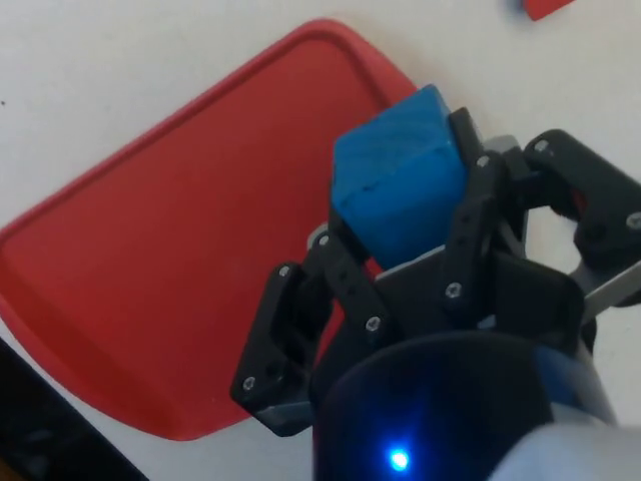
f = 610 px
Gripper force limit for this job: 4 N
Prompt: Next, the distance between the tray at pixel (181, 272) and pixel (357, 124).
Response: Approx. 18.7 centimetres

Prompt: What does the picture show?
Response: A black robotic gripper with a blue block between its fingers is over a red tray on a white surface, with part of a red object at the top edge.

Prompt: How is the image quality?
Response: The image is fairly well lit but a little soft, with the nearest part of the gripper blurred.

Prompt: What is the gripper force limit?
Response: The gripper force limit is 4 N.

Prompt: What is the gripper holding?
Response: It is holding a blue block.

